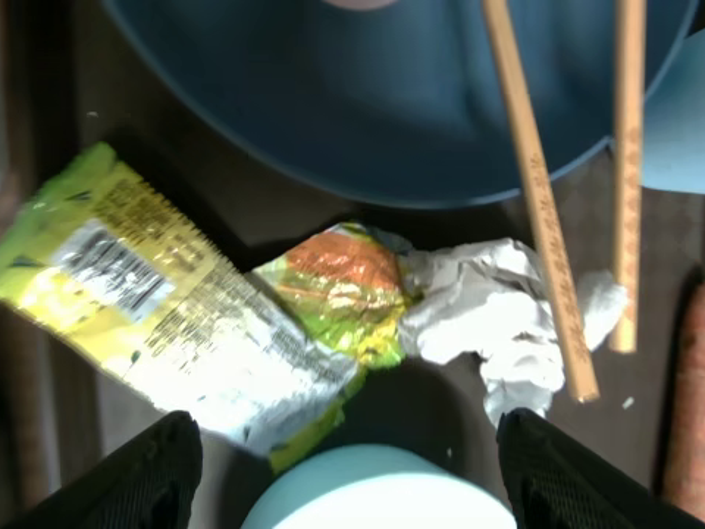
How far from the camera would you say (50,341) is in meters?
0.162

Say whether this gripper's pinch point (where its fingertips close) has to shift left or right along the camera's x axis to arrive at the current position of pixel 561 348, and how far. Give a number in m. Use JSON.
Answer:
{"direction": "right", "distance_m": 0.063}

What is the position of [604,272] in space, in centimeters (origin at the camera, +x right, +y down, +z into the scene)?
(8.4, 0.3, 16.0)

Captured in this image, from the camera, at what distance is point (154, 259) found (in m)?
0.146

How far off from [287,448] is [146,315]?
2.95 inches

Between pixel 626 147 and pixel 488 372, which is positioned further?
pixel 488 372

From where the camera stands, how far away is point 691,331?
22.6cm

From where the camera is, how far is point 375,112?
18.2 cm

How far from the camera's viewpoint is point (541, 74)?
0.610 ft

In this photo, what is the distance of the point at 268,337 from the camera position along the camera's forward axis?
0.161 meters

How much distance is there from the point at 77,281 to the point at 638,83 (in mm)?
180

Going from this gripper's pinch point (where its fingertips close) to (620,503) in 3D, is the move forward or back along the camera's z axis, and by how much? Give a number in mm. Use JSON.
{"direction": "back", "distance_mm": 34}

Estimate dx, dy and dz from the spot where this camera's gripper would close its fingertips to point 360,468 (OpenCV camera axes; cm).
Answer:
(0.5, 3.4, 6.5)

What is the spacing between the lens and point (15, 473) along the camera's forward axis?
16.2 cm

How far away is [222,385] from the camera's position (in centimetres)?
16.0

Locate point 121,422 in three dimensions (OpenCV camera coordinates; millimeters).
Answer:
(-84, 57, 170)

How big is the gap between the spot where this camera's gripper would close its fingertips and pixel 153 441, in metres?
0.036

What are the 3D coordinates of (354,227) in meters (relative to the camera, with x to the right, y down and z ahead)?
(0.001, -0.014, 0.181)

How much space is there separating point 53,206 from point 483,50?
164 millimetres

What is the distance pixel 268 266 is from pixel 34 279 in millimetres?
71

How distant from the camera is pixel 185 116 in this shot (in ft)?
0.546

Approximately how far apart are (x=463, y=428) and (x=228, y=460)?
3.93 inches

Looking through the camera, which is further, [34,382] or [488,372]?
[488,372]

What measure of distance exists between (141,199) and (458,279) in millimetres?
103

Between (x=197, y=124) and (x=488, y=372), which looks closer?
(x=197, y=124)
